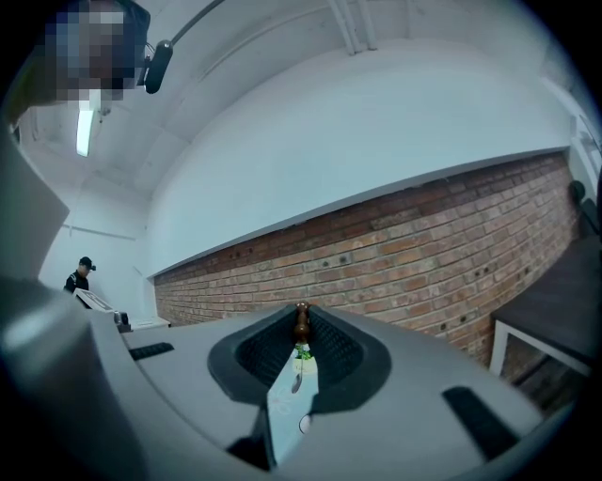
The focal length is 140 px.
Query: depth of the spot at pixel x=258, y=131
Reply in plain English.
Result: 0.808 m from the camera.
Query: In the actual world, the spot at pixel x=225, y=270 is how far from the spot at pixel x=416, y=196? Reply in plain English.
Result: Roughly 1.202 m.
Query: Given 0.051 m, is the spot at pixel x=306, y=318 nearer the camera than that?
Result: No.
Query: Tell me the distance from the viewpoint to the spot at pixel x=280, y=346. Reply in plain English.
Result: Depth: 0.078 m.
